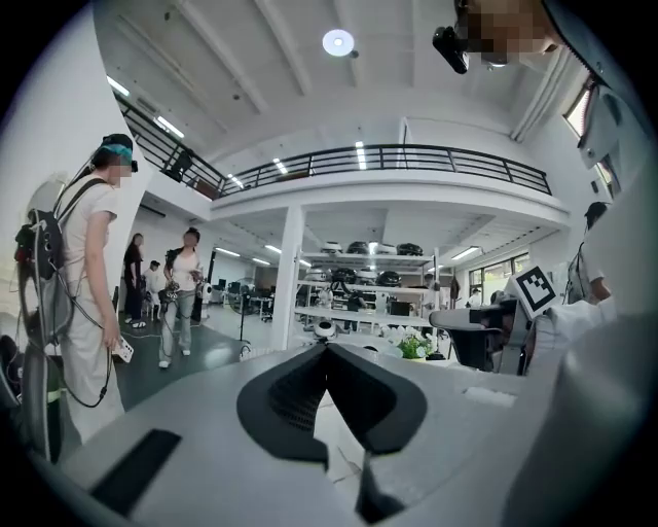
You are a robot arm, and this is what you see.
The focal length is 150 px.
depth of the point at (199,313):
3.582 m
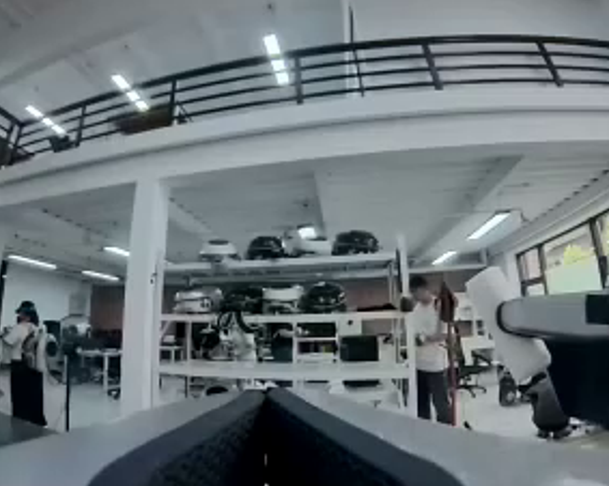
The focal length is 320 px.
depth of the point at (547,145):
2.393 m
